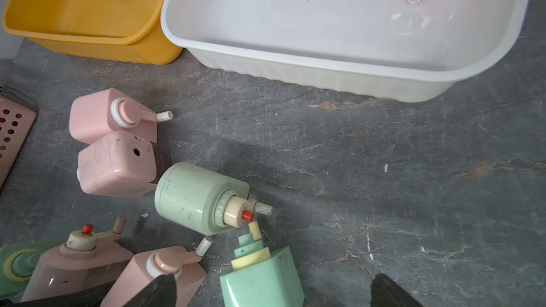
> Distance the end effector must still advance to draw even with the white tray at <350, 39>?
23.7 centimetres
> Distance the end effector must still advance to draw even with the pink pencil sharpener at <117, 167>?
13.2 centimetres
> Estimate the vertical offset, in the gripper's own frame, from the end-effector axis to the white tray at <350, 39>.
10.9 centimetres up
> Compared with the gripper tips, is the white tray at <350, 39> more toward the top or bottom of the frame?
top
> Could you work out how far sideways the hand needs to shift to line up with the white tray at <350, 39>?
9.6 centimetres right
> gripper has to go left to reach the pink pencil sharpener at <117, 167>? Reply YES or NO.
YES
